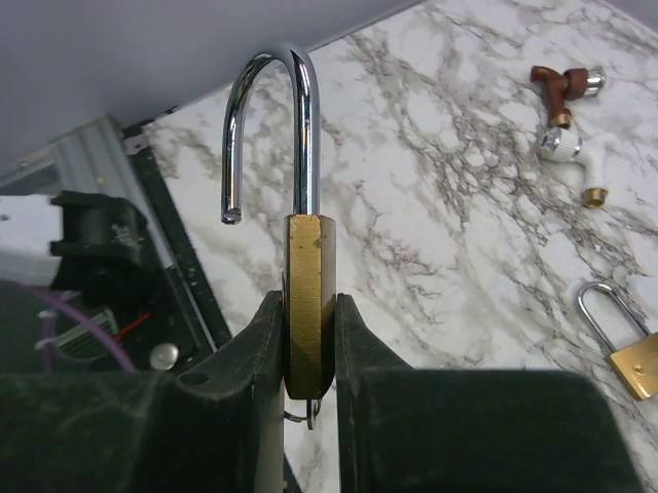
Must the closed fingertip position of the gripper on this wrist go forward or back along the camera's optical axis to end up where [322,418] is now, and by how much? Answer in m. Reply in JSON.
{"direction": "forward", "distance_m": 0.243}

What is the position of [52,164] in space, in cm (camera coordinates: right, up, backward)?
(-38.9, 11.7, -55.7)

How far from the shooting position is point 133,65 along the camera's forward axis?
54.9 centimetres

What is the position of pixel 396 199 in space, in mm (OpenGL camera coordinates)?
(78, 59, -490)

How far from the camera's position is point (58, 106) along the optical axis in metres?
0.54

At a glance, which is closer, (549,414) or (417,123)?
(549,414)

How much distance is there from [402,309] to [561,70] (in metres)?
0.42

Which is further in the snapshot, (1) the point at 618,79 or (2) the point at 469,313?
(1) the point at 618,79

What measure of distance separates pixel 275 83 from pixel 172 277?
0.32 m

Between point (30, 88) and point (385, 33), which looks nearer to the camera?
point (30, 88)

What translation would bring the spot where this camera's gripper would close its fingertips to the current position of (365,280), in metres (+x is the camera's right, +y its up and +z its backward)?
(0.043, -0.016, -0.300)

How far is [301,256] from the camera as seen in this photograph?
0.11m

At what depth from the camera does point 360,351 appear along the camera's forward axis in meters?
0.09

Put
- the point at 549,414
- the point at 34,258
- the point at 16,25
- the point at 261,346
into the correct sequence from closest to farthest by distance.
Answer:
the point at 549,414
the point at 261,346
the point at 34,258
the point at 16,25

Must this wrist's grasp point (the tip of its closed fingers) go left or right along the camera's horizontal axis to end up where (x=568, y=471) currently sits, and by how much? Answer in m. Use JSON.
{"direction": "right", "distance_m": 0.023}

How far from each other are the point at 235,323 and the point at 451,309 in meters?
0.23

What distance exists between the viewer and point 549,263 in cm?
44.1

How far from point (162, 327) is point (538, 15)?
0.69 meters

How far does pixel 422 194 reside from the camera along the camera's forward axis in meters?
0.49

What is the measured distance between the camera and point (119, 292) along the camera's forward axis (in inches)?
15.42

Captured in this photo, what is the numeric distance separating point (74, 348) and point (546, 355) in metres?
0.50

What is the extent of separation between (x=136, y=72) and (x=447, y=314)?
52.4 cm

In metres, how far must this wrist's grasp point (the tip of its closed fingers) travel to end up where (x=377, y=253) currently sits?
0.32

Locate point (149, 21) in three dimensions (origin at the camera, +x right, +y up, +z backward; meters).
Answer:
(-0.235, 0.294, -0.515)

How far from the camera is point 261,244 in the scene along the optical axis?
0.48 m

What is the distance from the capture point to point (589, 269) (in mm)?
434

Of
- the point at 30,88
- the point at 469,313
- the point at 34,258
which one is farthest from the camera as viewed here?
the point at 30,88
